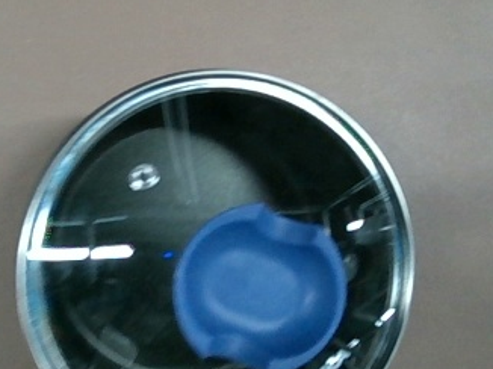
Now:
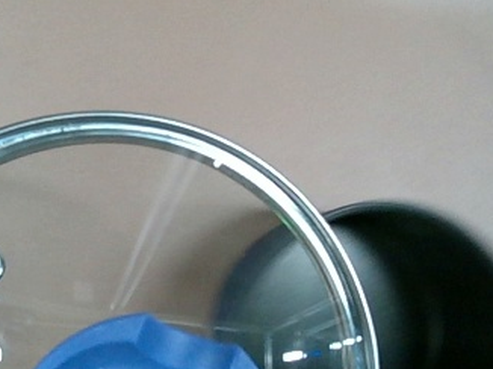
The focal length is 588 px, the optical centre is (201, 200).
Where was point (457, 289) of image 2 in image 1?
[312, 176]
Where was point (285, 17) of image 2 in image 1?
out of view
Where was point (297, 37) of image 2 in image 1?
out of view
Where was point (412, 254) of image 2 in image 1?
[256, 144]
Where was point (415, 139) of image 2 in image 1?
[253, 14]
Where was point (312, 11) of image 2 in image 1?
out of view
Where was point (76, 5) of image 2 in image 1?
out of view
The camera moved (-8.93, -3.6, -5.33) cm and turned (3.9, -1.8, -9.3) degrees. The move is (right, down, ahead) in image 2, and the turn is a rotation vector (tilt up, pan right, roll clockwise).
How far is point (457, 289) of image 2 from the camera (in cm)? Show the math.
In image 1: (312, 176)
Lens distortion: small
With the camera's turn undone = (312, 176) rotated by (-3.9, 1.8, 9.3) degrees = (330, 236)
Parallax in x = 330 - 457 = -127 px
Pixels from centre = 330 - 201 = 129 px
Depth = (focal length · move right - pixels from centre · move ahead) / parallax = (588 · (-8.93) - 129 · (-5.33)) / (-127) = (-5250.84 - (-687.57)) / (-127) = -4563.27 / (-127) = 35.9 cm
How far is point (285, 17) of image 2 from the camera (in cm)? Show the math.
In image 1: out of view, so can't triangulate
Estimated depth ≈ 38.7 cm
